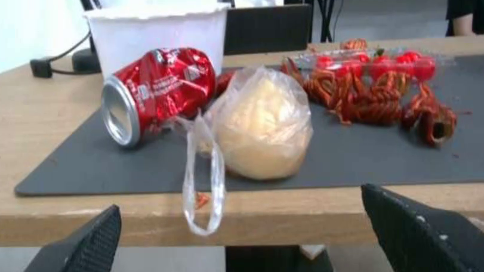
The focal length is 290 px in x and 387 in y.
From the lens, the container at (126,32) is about 38 cm away.
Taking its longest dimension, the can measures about 14 cm.
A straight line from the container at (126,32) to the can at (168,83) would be 11 cm long.
